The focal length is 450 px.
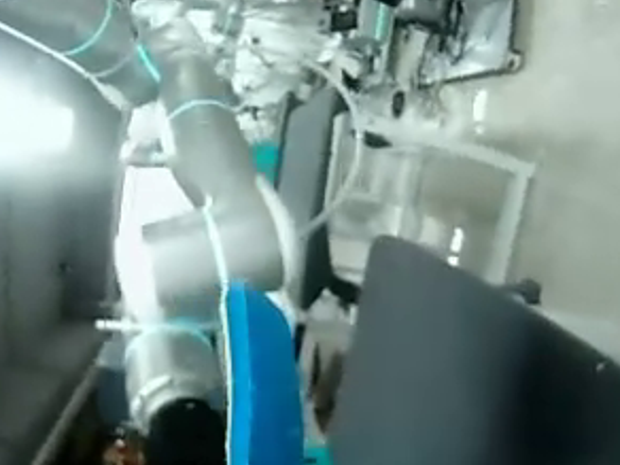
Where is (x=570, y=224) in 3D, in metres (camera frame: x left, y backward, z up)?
(-0.787, -1.205, 0.060)

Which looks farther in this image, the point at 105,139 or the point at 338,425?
the point at 105,139

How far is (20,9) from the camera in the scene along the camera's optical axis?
32.7 cm

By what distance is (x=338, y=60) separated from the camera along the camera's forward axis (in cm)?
365.7

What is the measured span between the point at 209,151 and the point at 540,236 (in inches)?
48.91

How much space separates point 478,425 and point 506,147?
1471 mm

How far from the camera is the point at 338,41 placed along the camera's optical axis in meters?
3.486

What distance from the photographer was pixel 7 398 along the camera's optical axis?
3.443 meters

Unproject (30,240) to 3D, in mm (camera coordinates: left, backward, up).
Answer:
(2792, -3920, 26)

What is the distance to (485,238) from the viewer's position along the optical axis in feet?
5.512

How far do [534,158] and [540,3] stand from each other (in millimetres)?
624

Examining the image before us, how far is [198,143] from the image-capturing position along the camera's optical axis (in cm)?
47.1

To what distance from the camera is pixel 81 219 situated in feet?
15.960

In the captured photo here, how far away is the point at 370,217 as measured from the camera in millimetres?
2830

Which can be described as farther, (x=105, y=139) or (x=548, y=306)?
(x=105, y=139)

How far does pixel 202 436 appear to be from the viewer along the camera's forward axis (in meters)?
0.355

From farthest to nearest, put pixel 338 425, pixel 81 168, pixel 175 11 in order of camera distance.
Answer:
1. pixel 81 168
2. pixel 175 11
3. pixel 338 425

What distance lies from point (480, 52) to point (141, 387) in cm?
180.8

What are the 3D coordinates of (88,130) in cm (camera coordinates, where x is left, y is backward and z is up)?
(247.6, -463.0, 126.7)

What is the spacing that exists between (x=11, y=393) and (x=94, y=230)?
2.173 m

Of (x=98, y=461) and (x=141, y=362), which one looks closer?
(x=141, y=362)

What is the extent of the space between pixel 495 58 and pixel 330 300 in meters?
1.145

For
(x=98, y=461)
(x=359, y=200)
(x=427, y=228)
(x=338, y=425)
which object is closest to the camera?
(x=338, y=425)
